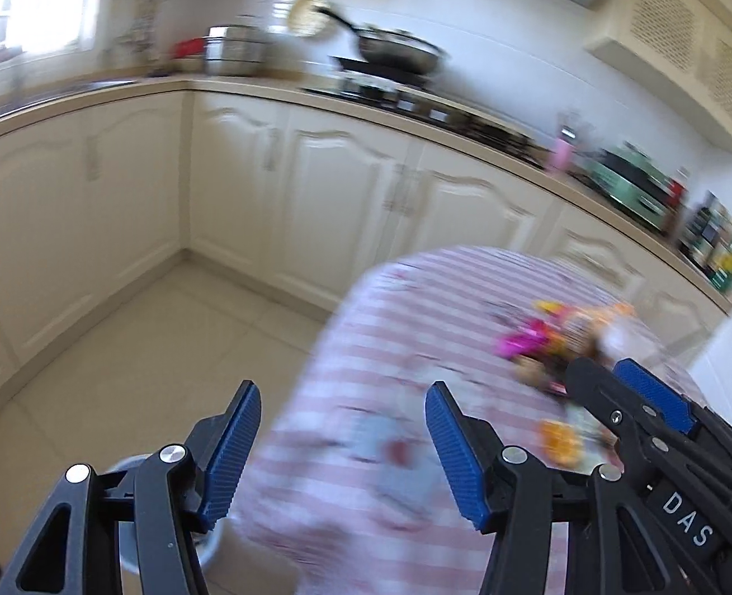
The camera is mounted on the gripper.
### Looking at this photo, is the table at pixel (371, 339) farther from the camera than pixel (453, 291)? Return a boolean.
False

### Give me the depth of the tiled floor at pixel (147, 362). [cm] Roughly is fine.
About 94 centimetres.

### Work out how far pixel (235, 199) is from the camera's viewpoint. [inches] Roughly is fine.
Pixel (235, 199) sits about 44 inches away.

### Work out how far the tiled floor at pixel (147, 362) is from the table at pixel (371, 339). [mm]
That's roughly 994 millimetres.

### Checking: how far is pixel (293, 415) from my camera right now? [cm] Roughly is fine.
Pixel (293, 415) sits about 22 centimetres away.

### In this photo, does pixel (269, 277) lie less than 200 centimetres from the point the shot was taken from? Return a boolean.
True

